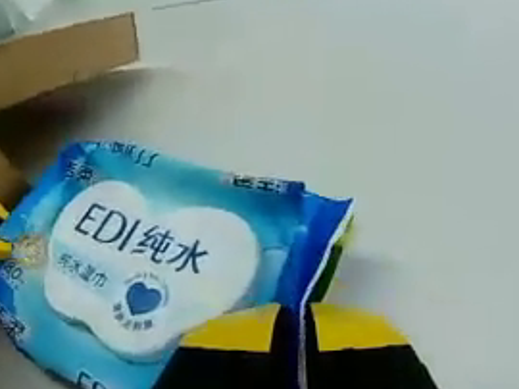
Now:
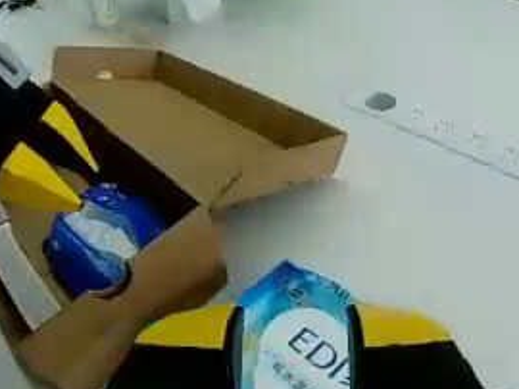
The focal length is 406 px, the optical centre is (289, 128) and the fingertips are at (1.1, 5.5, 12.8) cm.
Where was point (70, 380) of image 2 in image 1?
out of view
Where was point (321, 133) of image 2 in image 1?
[104, 21]
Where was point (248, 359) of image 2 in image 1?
[40, 262]
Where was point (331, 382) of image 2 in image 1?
[122, 255]
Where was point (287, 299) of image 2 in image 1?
[78, 184]
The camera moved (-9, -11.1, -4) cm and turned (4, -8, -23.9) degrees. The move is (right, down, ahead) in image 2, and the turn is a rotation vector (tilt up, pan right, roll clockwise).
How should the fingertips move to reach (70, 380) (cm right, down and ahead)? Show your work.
Match in image 1: out of view, so can't triangulate
Estimated depth ≈ 19.6 cm
Right of the camera ≈ -14.2 cm
Down from the camera ≈ 16.2 cm
Offset = (right, down, depth) - fingertips = (-14.2, 16.2, 19.6) - (1.1, 5.5, 12.8) = (-15.3, 10.7, 6.8) cm
If I closed now, would that point be between the fingertips? no
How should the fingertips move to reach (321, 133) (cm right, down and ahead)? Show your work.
Match in image 1: (104, 21)
Lens distortion: too large to triangulate
Estimated depth ≈ 37.1 cm
Right of the camera = (x - centre x) * depth / focal length = (321 - 289) * 37.1 / 406 = 2.9 cm
Down from the camera = (y - centre y) * depth / focal length = (133 - 128) * 37.1 / 406 = 0.5 cm
Offset = (right, down, depth) - fingertips = (2.9, 0.5, 37.1) - (1.1, 5.5, 12.8) = (1.8, -5.0, 24.3) cm
If I closed now, would that point be between the fingertips? no
